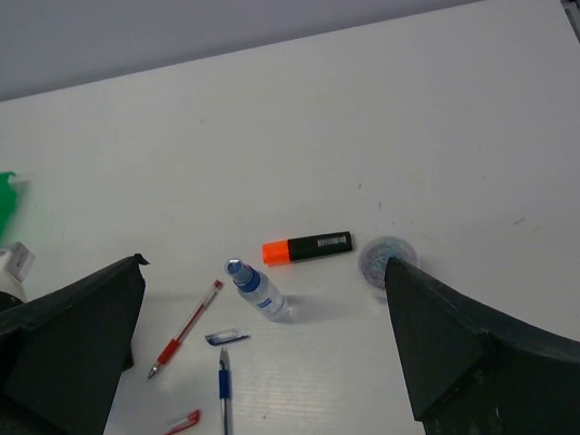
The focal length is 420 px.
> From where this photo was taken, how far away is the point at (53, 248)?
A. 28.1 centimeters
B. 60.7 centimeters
B. 60.7 centimeters
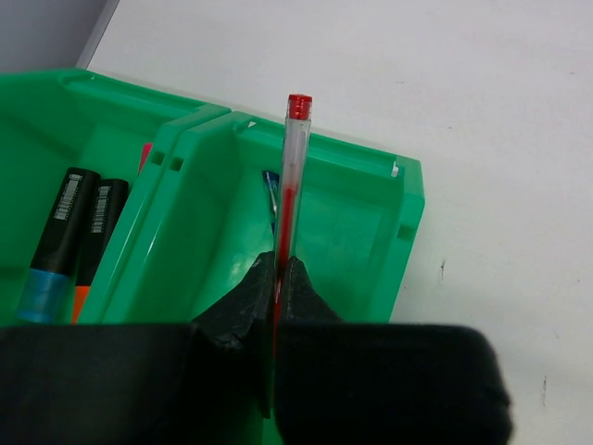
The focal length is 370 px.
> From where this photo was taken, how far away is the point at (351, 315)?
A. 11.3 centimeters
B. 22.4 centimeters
B. 22.4 centimeters
